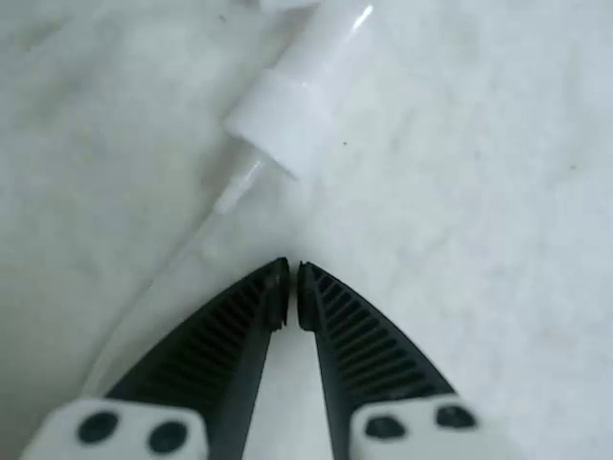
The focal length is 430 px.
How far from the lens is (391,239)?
161 millimetres

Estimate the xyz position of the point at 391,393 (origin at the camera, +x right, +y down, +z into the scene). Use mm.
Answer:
(15, 33, 87)

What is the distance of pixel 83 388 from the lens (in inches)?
5.66

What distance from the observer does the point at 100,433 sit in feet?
0.25

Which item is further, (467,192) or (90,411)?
(467,192)

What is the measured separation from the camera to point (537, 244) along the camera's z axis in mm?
169

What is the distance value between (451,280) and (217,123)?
10.3 centimetres

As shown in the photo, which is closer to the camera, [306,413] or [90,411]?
[90,411]

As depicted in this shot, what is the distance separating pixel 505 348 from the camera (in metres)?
0.17

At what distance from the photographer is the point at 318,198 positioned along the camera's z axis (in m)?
0.16

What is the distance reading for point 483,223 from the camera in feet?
0.54

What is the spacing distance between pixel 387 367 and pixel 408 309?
0.234 feet

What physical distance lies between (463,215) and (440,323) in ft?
0.14

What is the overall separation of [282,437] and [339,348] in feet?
0.25

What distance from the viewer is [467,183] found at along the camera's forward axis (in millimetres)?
165

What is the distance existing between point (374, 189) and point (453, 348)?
68 millimetres

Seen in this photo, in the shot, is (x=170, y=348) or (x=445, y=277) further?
(x=445, y=277)

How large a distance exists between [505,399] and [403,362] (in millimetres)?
97

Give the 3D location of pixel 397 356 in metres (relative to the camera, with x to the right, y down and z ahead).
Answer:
(0.018, 0.028, 0.097)

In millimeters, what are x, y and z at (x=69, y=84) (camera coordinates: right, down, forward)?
(-80, -47, 141)

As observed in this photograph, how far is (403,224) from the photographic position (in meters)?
0.16
